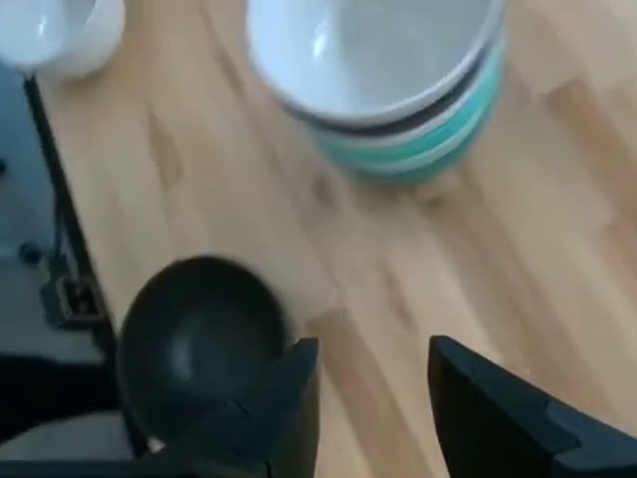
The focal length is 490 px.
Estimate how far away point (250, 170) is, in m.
0.49
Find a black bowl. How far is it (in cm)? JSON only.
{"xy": [205, 335], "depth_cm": 44.8}
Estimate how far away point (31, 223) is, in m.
1.68
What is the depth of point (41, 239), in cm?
164.5
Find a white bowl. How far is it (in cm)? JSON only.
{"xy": [53, 37], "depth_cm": 56.2}
